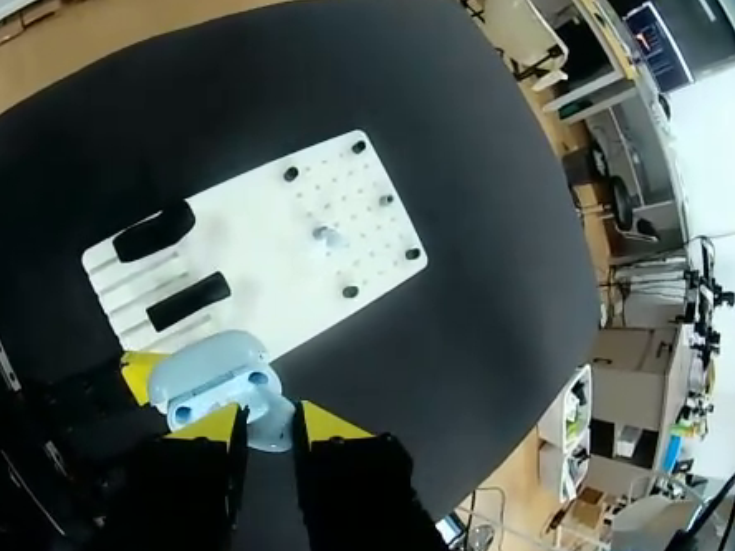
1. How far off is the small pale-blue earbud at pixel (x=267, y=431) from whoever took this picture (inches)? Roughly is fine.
4 in
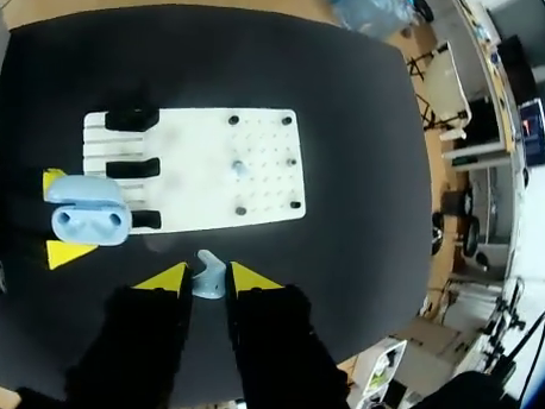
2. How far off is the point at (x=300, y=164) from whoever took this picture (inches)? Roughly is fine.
14 in
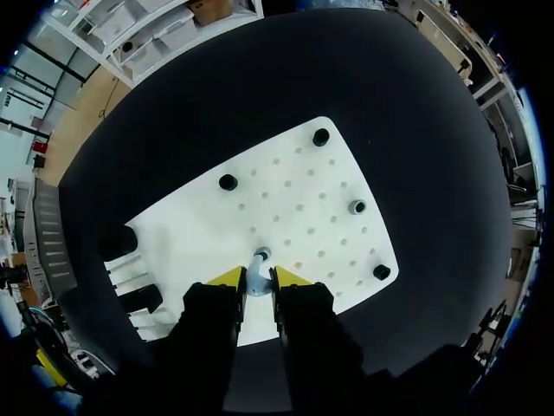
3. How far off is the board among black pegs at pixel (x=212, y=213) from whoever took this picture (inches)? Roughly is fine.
6 in
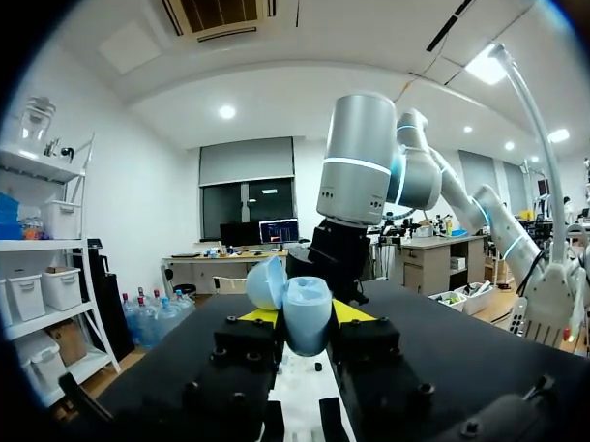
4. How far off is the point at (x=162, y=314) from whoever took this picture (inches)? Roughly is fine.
49 in
